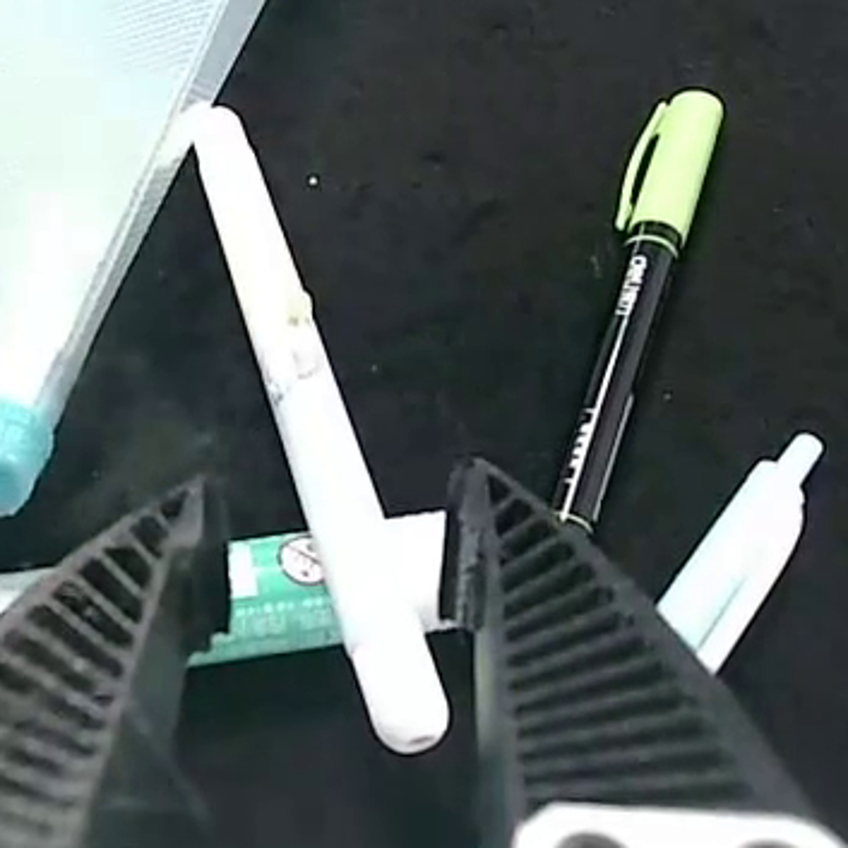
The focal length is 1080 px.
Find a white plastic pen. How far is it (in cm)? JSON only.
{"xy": [383, 635], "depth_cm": 15.4}
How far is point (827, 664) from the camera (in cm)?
18.6
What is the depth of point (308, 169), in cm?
23.0
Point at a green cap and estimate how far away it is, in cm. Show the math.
Position in the image: (685, 121)
Edges: (633, 151), (704, 172)
Span in the image = √((704 − 633)² + (172 − 151)²) = 74 px
Real span ≈ 1.6 cm
Depth = focal length × real span ÷ span in the image = 1080 × 1.6 ÷ 74 = 23.4 cm
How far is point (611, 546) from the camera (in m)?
0.194
